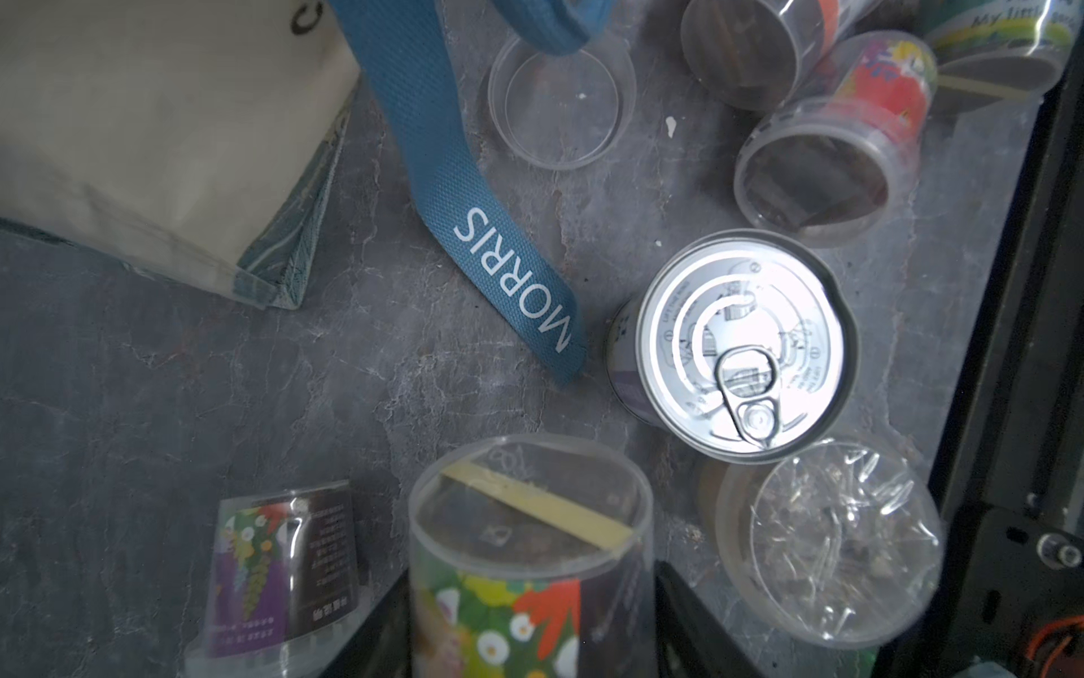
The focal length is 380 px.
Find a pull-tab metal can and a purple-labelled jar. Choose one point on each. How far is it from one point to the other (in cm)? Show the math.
Pull-tab metal can: at (739, 347), depth ~ 13.5 cm
Purple-labelled jar: at (282, 563), depth ~ 16.5 cm
Difference in the image plane ~ 20.3 cm
Depth difference = 16.5 - 13.5 = 3.0 cm
Straight-line distance = sqrt(difference in the image plane**2 + depth difference**2) = sqrt(20.3**2 + 3.0**2) = 20.5 cm
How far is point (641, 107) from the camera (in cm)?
21.7
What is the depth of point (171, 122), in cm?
10.4
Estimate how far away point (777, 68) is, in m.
0.174
